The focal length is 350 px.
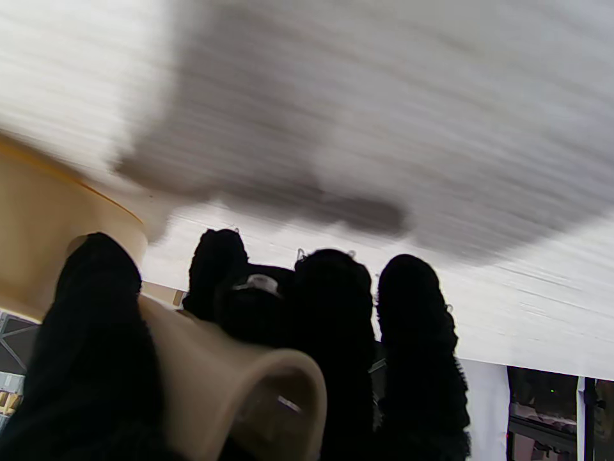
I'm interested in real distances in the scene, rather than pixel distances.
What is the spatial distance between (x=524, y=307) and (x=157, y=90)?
17.9cm

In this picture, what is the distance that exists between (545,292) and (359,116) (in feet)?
0.398

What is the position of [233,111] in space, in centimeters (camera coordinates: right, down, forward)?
(-1.5, -2.4, 7.2)

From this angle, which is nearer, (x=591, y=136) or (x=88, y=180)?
(x=591, y=136)

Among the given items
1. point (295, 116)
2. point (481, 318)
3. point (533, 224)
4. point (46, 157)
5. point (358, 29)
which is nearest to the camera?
point (358, 29)

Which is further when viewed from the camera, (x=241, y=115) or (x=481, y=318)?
(x=481, y=318)

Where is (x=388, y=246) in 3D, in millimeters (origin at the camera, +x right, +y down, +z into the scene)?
(30, 6, 132)

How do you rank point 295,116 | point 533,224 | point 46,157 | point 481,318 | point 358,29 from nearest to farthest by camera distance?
point 358,29
point 295,116
point 533,224
point 46,157
point 481,318

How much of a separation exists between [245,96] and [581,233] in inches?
3.37

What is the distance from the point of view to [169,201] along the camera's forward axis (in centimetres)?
13.9

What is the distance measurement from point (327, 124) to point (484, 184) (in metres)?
0.037

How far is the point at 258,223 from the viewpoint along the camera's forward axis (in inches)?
5.55

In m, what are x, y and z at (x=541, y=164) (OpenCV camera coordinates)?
(0.043, -0.012, 0.067)

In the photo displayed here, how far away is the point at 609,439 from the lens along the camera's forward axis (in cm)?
104.0

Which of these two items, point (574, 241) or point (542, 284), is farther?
point (542, 284)

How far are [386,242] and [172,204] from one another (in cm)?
8.7

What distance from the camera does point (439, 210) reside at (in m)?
0.094

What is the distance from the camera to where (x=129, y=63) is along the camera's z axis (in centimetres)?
6.4

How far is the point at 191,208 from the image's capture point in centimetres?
14.1

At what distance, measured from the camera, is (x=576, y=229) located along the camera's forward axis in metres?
0.087

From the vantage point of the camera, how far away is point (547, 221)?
0.286 feet

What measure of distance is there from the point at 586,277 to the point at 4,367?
866 millimetres

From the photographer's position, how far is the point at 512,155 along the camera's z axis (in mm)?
67
